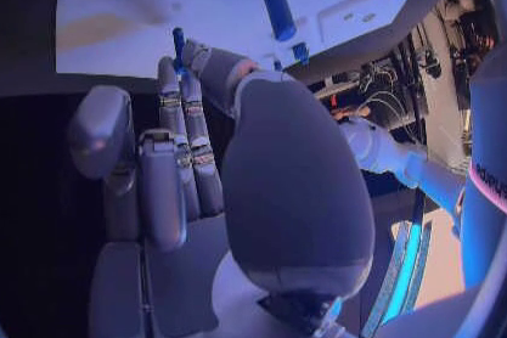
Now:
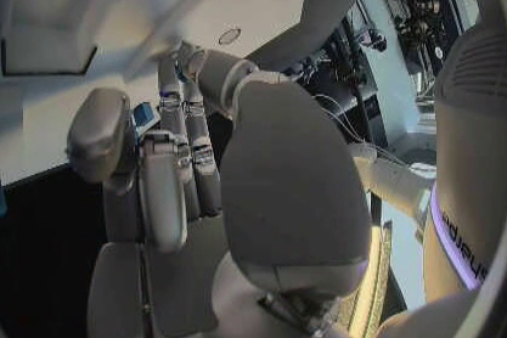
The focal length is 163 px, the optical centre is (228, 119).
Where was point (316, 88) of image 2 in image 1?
[371, 98]
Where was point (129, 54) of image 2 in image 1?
[336, 2]
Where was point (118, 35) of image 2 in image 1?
out of view
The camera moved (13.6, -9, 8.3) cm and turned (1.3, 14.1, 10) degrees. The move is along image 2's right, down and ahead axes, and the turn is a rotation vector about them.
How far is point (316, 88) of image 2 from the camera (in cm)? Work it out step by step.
Same point in image 1: (371, 98)
Lens distortion: too large to triangulate
Estimated depth ≈ 132.3 cm
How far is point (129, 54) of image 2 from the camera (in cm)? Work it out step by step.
Same point in image 1: (336, 2)
Lens distortion: too large to triangulate
Estimated depth ≈ 9.7 cm
